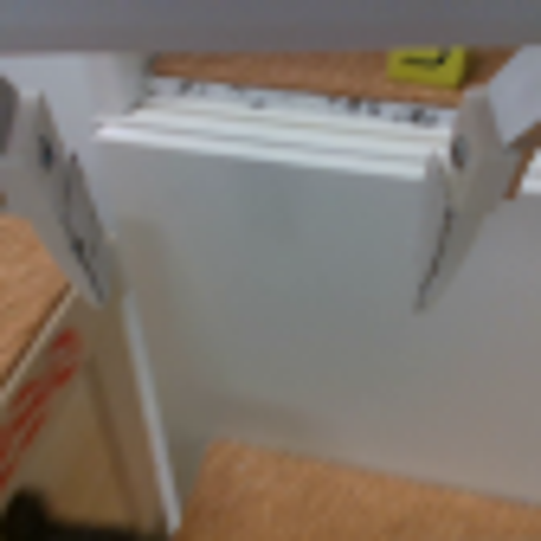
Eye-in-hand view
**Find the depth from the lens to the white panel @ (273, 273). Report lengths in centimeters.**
Its depth is about 36.0 cm.

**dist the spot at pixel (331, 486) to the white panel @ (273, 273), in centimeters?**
About 18.3 cm apart.

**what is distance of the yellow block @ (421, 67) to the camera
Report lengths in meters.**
I'd say 0.336 m.

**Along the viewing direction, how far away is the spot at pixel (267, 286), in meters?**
Estimated at 0.367 m.

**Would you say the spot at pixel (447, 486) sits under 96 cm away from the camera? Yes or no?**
Yes

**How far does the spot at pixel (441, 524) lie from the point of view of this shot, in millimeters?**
Around 448 mm.

